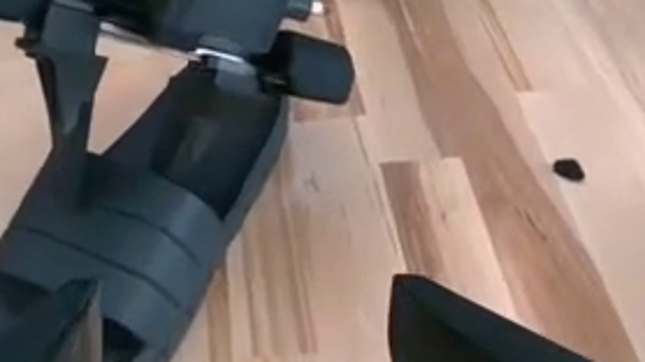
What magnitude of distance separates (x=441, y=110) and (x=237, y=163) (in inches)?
5.55

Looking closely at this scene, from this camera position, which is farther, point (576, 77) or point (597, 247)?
point (576, 77)

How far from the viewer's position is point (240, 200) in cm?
37.1

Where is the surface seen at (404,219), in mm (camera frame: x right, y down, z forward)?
(40, 19, 397)

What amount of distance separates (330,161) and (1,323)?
0.20 m

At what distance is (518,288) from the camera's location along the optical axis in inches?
14.59

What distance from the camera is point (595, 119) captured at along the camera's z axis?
44.9 cm

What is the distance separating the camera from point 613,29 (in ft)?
1.66

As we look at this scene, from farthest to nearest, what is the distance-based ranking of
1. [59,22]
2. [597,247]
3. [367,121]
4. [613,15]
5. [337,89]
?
[613,15] > [367,121] > [597,247] > [337,89] > [59,22]

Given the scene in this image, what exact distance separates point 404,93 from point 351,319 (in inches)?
6.35

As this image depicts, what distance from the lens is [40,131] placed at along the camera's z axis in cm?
43.6

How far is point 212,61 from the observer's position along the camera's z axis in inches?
11.78

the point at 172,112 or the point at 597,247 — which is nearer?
the point at 172,112

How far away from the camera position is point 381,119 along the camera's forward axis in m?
0.45

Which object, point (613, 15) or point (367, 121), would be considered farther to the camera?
point (613, 15)

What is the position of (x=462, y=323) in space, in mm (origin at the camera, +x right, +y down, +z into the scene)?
(16, 17, 92)

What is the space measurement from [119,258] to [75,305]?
228mm

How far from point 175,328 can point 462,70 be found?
25.0 centimetres

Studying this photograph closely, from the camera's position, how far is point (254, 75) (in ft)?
1.04

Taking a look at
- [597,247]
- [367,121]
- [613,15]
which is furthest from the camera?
[613,15]

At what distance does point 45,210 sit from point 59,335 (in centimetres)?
26.0

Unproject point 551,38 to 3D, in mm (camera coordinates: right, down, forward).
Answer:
(138, -89, 500)

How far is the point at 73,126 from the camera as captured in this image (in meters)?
0.30
